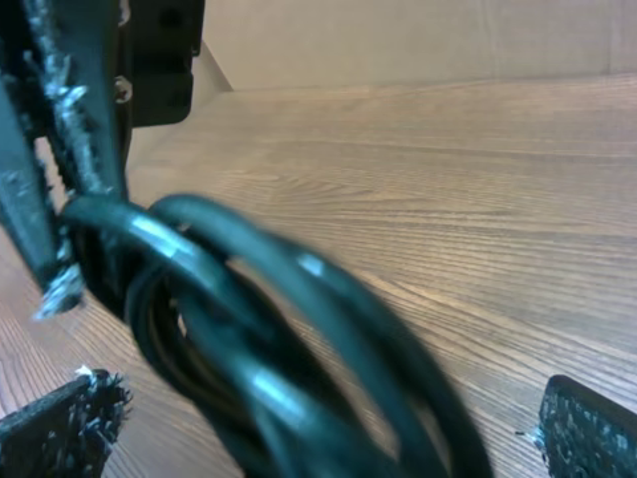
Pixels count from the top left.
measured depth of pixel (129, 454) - 17.7 inches.
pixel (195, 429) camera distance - 17.1 inches.
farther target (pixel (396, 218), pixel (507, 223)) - Pixel (396, 218).
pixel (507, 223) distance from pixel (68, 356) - 23.3 inches.
